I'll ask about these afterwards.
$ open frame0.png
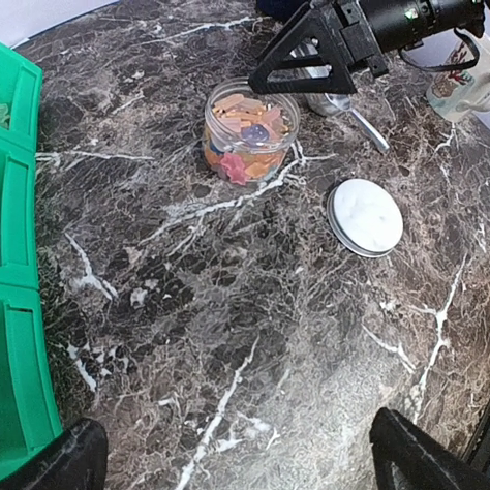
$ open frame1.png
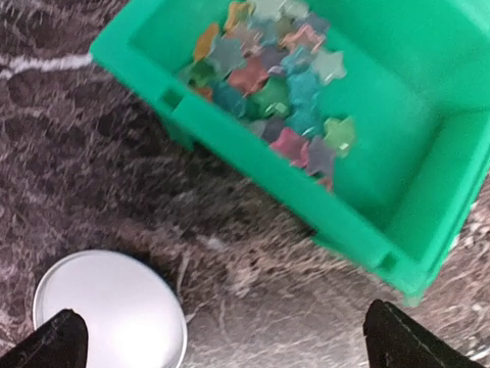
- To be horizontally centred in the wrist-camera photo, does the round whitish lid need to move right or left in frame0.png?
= left
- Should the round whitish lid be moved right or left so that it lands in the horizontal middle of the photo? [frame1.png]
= right
